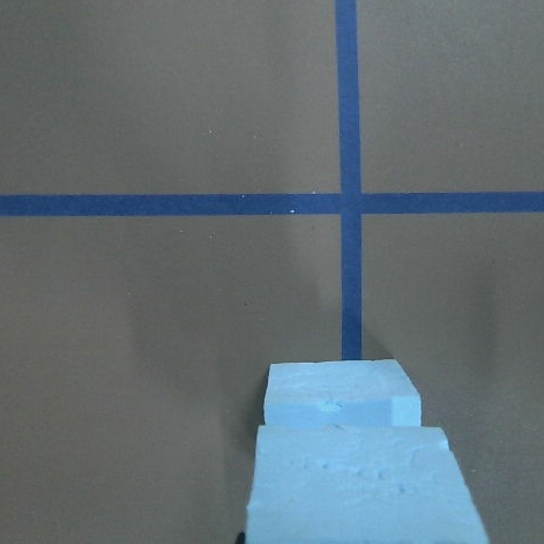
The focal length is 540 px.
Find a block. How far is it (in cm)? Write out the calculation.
Location: (330, 393)
Endpoints: (265, 395), (417, 392)
Apparent size = sqrt((417 - 265)**2 + (395 - 392)**2) = 152 px
True size ~ 6.2 cm
Depth = focal length * true size / apparent size = 540 * 6.2 / 152 = 22.0 cm
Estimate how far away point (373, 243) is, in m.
0.263
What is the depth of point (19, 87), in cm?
24.6
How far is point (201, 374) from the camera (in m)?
0.263
